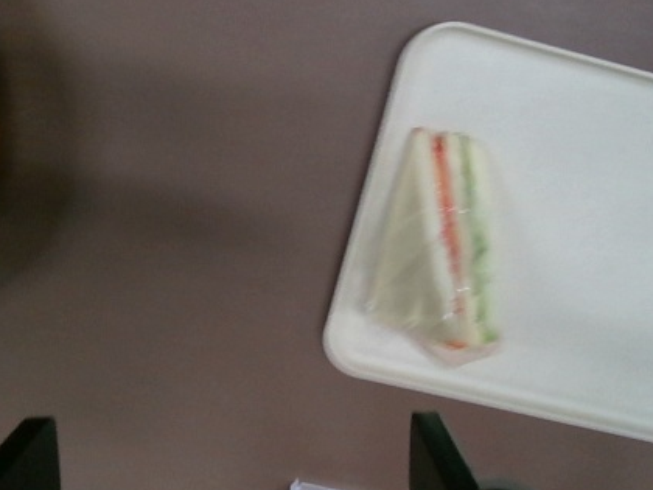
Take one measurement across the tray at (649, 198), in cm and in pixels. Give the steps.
Actual size ≈ 26.9 cm
Opposite edges: (552, 419), (639, 71)
Size in pixels = √((639 - 552)² + (419 - 71)²) = 359 px
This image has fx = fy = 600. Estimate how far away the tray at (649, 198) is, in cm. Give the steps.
Depth = focal length · actual size / size in pixels = 600 · 26.9 / 359 = 45.0 cm
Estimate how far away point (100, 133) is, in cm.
42.1
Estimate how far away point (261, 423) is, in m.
0.491
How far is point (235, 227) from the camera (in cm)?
44.0
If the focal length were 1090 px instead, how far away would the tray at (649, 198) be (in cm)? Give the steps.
Depth = focal length · actual size / size in pixels = 1090 · 26.9 / 359 = 81.7 cm
